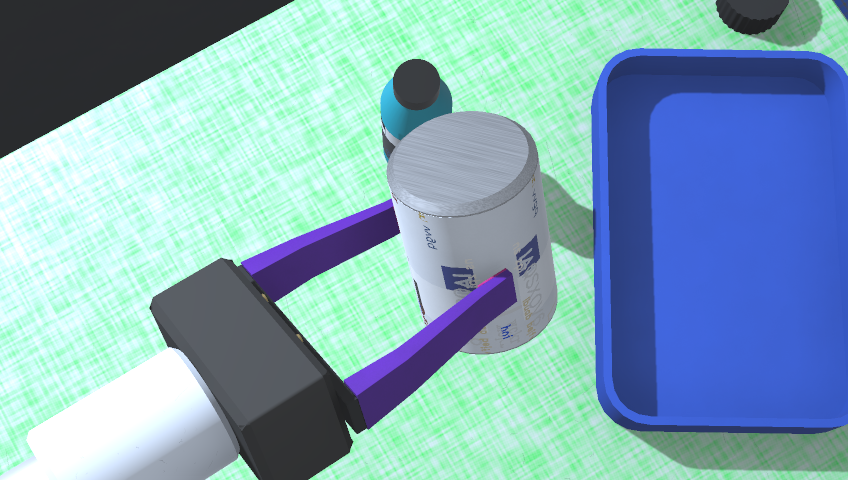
range the can at 475,221 to the tray at 721,241 - 0.381 meters.
range the surface at 446,103 to the surface at 552,201 - 0.134 meters.
farther target (the tray at 721,241, the can at 475,221) - The tray.
the surface at 580,406 distance from lens - 0.929 meters.
